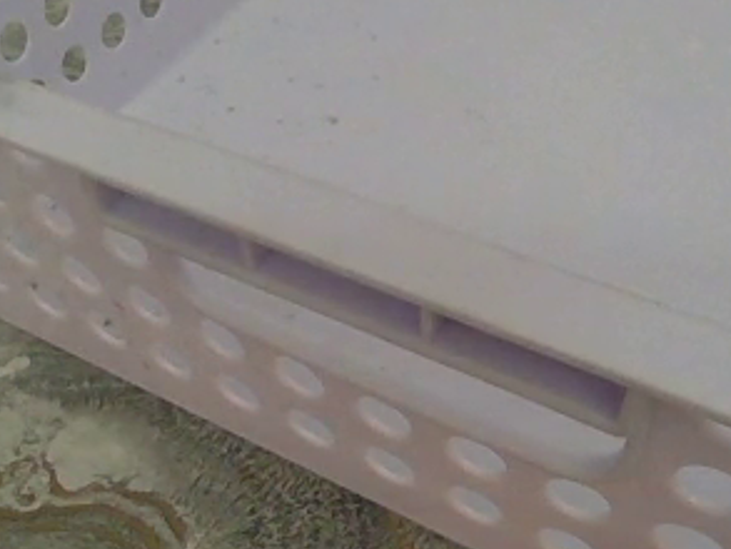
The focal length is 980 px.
Of point column 542, row 253 and point column 243, row 121, the one with the larger depth is point column 243, row 121.
As for point column 617, row 33 and point column 370, row 193, the farther away is point column 617, row 33.
Point column 617, row 33 and point column 370, row 193 are 8.6 cm apart.
From the viewpoint of this photo, point column 168, row 86 is 25.7 cm away.
